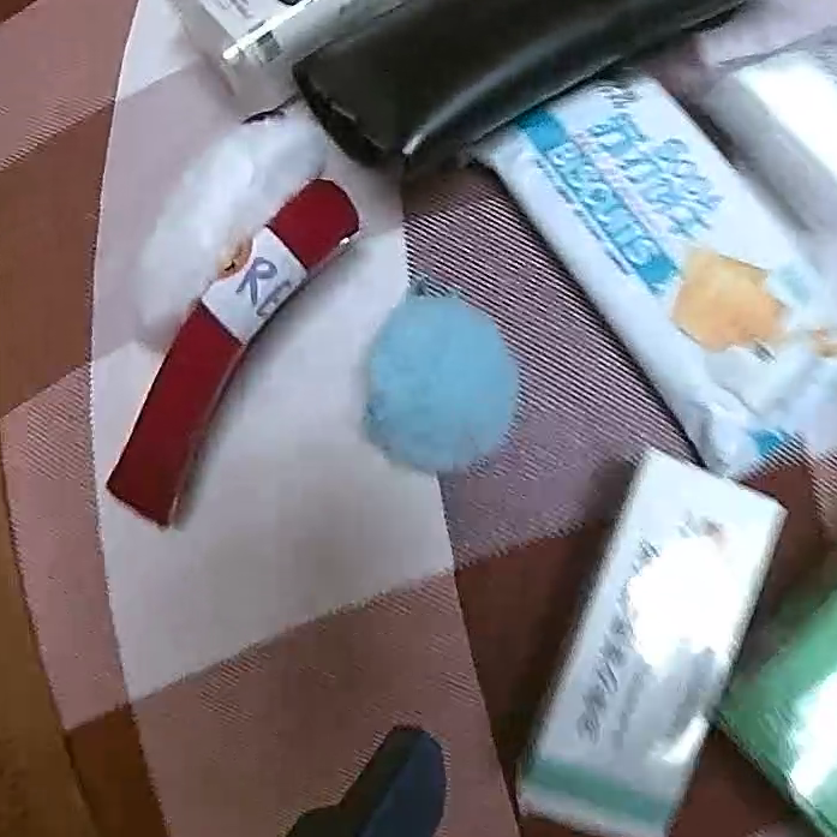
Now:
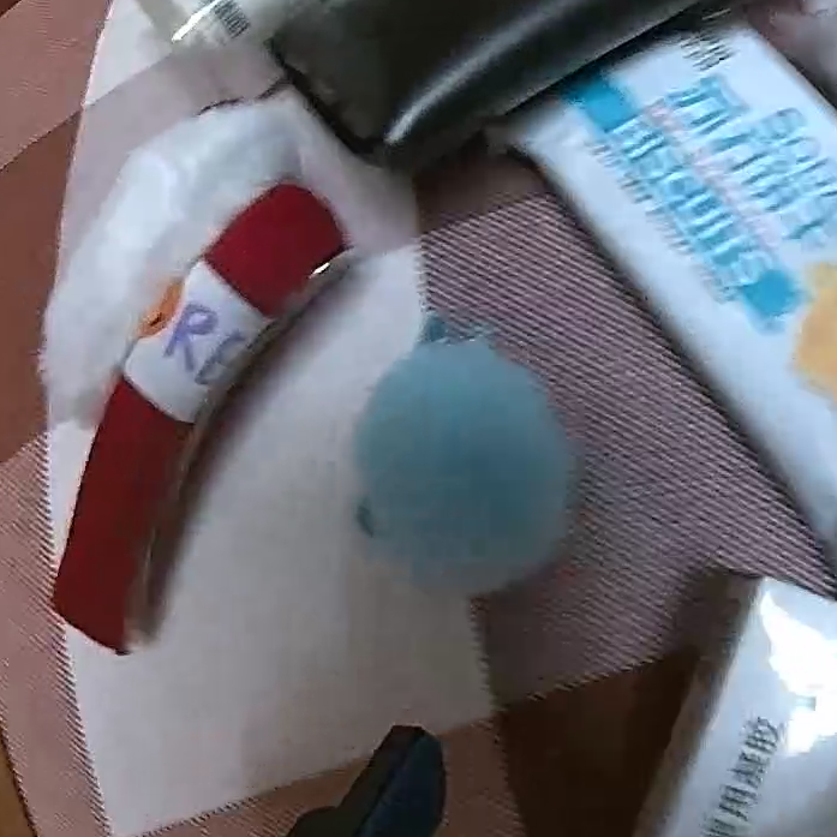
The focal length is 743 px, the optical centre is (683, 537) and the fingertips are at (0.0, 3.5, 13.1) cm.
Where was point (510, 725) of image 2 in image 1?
[465, 573]
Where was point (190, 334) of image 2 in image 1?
[257, 278]
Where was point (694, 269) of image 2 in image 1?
[604, 251]
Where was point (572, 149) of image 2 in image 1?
[521, 164]
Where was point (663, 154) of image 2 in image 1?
[584, 171]
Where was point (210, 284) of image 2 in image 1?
[273, 245]
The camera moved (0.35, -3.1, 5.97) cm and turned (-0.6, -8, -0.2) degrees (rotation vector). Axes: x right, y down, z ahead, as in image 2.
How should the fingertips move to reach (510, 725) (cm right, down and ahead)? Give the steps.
Match in image 1: (465, 573)
Lens distortion: small
Corrected for the turn = (465, 573) rotated by (0.6, 8, 0.2) degrees = (574, 564)
Disparity in y = 564 - 725 = -161 px
Pixels from centre = 564 - 537 = 27 px
Depth = (focal length * move down - pixels from centre * move ahead) / disparity = (743 * (-3.1) - 27 * 5.97) / (-161) = (-2303.3 - 161.19) / (-161) = -2464.49 / (-161) = 15.3 cm
Right of the camera ≈ -3.7 cm
Down from the camera ≈ 4.0 cm
From the fingertips = (right, down, depth) - fingertips = (-3.7, 4.0, 15.3) - (0.0, 3.5, 13.1) = (-3.7, 0.5, 2.2) cm
If I closed now, would that point be between the fingertips? no
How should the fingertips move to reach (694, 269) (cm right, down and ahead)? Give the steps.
Match in image 1: (604, 251)
Lens distortion: too large to triangulate
Depth by eye ≈ 14.5 cm
Right of the camera ≈ 0.2 cm
Down from the camera ≈ -5.5 cm
From the fingertips = (right, down, depth) - fingertips = (0.2, -5.5, 14.5) - (0.0, 3.5, 13.1) = (0.2, -9.0, 1.4) cm
If I closed now, would that point be between the fingertips? no
